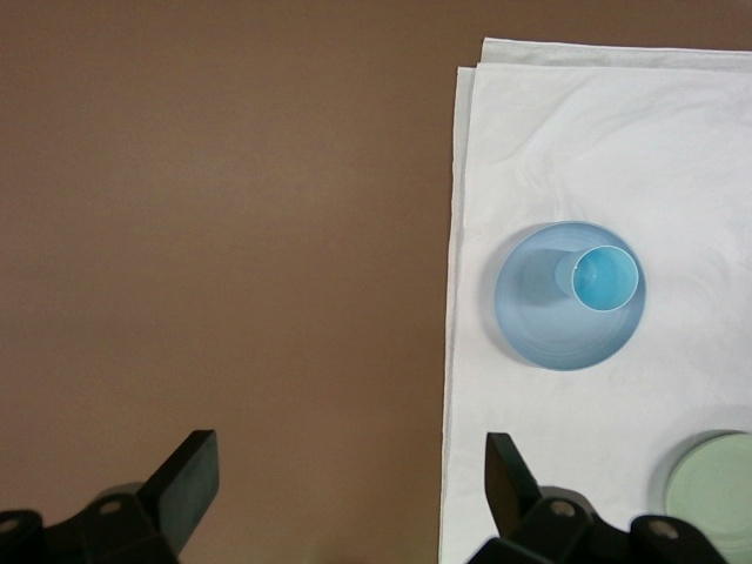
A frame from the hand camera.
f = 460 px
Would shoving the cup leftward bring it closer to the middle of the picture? Yes.
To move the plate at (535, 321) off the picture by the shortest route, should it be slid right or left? Right.
